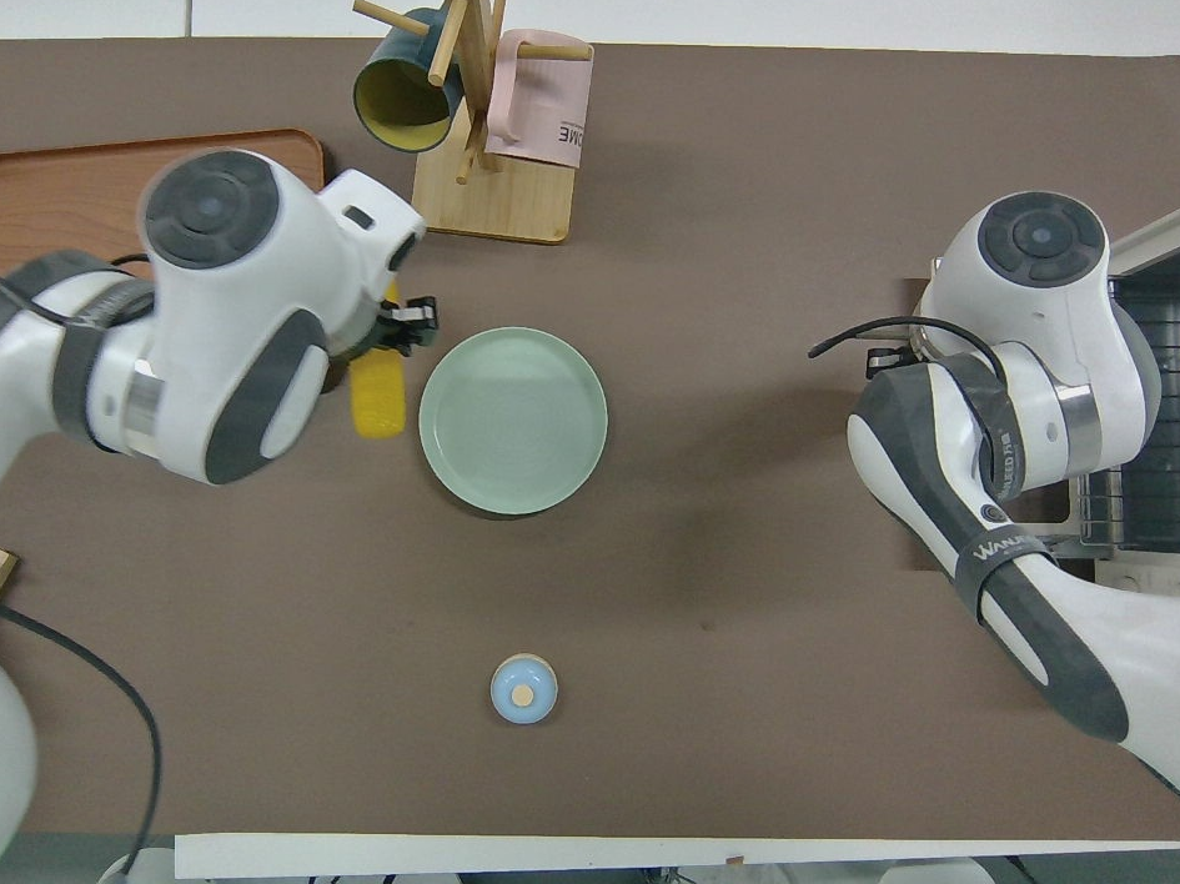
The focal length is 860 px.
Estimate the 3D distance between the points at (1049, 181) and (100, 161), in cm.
97.4
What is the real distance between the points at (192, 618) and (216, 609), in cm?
2.4
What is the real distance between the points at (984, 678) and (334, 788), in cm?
63.9
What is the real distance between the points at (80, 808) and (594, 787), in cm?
48.9
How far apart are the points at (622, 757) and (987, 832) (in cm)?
35.5
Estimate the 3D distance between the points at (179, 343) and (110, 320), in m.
0.045
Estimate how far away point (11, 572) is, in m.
0.835
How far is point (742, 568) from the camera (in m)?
0.844
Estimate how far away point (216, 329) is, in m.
0.433
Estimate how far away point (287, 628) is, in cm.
83.8
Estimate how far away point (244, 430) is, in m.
0.455
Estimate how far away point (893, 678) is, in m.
0.837
